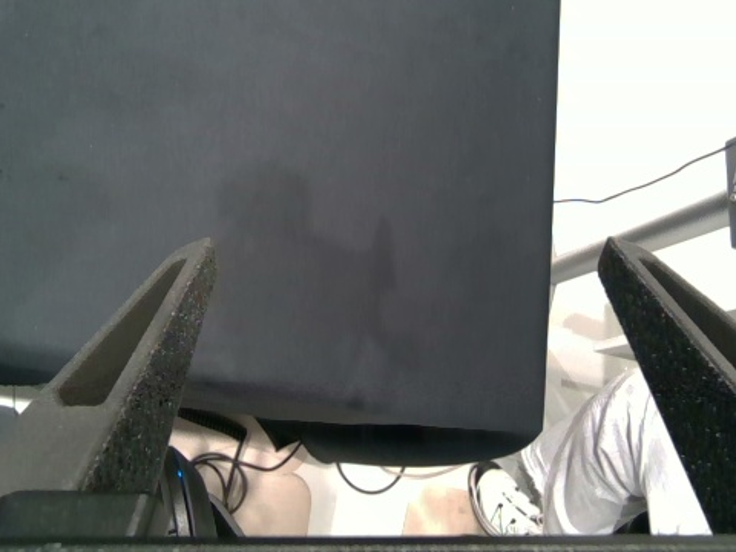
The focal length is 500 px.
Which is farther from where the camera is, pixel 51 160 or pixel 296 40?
pixel 296 40

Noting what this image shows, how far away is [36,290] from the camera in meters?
0.29

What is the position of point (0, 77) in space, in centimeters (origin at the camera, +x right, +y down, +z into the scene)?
(-23.6, -12.8, 31.5)

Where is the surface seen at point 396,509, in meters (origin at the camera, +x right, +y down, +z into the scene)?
(0.058, 0.485, 1.027)

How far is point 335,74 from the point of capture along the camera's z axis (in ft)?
1.28

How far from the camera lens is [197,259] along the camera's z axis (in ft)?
0.37

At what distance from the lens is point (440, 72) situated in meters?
0.42

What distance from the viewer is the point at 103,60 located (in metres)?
0.34

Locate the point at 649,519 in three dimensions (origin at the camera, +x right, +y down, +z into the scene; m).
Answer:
(0.416, 0.360, 0.736)

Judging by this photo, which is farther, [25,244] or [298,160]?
[298,160]

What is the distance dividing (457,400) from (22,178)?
0.32m

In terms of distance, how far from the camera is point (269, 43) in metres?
0.38

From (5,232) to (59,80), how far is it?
4.28 inches

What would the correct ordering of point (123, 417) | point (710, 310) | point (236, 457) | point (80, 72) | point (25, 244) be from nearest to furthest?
1. point (123, 417)
2. point (710, 310)
3. point (25, 244)
4. point (80, 72)
5. point (236, 457)

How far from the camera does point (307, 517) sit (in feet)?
3.21

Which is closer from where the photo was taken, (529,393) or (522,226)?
(529,393)

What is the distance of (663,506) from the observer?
704 mm

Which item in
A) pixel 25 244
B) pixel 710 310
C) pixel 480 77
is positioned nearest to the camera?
pixel 710 310

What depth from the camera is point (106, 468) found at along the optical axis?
2.74 inches

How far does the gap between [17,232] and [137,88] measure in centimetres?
12.4

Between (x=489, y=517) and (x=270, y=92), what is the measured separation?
3.208ft

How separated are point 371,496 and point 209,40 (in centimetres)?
91.6

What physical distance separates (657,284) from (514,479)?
1074 millimetres
